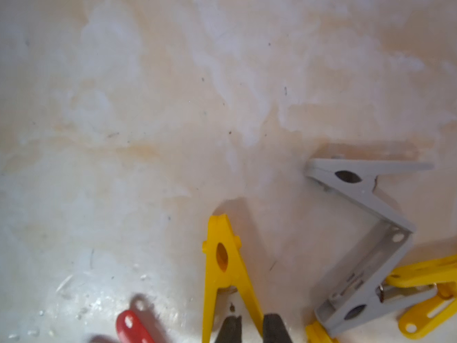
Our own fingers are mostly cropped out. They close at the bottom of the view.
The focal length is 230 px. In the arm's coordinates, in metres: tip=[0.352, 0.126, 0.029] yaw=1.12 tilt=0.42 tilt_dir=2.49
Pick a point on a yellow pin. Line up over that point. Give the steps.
Yellow pin: pixel (224, 264)
Going straight down, the gripper lands at: (258, 329)
Offset right in the picture ≈ -0.015 m
Offset up in the picture ≈ 0.026 m
Picture right, in the arm's axes = (cos(yaw), sin(yaw)) = (cos(1.12), sin(1.12)) = (0.436, 0.900)
Picture up, in the arm's axes = (-sin(yaw), cos(yaw)) = (-0.900, 0.436)
Move = offset right × picture right + offset up × picture up = -0.015 × (0.436, 0.900) + 0.026 × (-0.900, 0.436) = (-0.030, -0.002) m
New position = tip + move = (0.352, 0.126) + (-0.030, -0.002) = (0.322, 0.124) m
Distance to move = √((-0.030)² + (-0.002)²) = 0.030 m
Lined up to begin with (within 0.02 m)? 0.030 ≥ 0.02, so no
